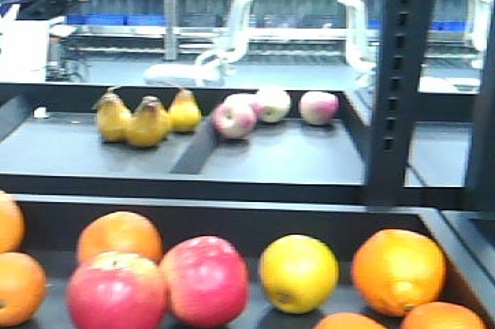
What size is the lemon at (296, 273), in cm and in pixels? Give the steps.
Real size ≈ 8.2 cm
Endpoints: (263, 290), (333, 255)
Apparent size = sqrt((333 - 263)^2 + (290 - 255)^2) = 78 px
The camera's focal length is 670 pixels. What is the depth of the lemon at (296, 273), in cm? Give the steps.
Depth = focal length * real size / apparent size = 670 * 8.2 / 78 = 70.4 cm
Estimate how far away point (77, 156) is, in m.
1.284
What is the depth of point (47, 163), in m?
1.231
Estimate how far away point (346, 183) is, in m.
0.934
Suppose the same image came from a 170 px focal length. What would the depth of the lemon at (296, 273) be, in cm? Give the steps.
Depth = focal length * real size / apparent size = 170 * 8.2 / 78 = 17.9 cm
